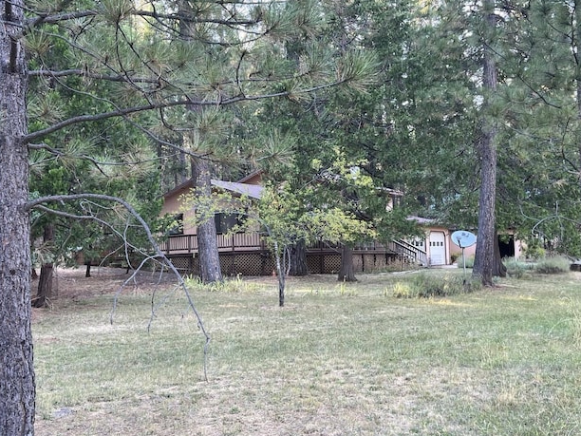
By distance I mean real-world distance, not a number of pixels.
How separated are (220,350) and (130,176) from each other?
10.6 ft

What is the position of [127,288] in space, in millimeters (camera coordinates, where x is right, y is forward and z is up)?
(-4866, 15033, -2101)

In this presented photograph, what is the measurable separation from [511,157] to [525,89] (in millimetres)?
9245

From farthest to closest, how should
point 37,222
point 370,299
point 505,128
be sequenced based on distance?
point 370,299, point 37,222, point 505,128

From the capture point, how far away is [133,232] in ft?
35.0

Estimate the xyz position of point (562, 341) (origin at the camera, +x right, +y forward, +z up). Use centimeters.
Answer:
(327, 599, -148)

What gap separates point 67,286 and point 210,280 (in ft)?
15.1

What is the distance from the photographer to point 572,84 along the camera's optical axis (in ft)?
20.5

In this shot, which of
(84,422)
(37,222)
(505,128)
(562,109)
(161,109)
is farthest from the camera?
(37,222)

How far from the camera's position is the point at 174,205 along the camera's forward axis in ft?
74.7

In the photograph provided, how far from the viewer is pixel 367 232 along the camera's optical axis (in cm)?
1309

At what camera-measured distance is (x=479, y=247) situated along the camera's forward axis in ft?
45.5

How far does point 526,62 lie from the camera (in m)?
6.58

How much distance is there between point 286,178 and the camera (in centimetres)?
1457

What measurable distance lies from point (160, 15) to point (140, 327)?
6323mm

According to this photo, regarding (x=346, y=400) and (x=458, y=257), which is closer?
(x=346, y=400)

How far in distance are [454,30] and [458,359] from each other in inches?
415

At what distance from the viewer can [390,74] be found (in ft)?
47.0

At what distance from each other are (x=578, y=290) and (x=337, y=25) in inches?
374

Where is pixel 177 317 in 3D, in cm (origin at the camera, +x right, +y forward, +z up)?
(-212, 938, -186)

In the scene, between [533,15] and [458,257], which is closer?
[533,15]

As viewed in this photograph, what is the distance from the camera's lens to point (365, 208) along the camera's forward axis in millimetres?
14574
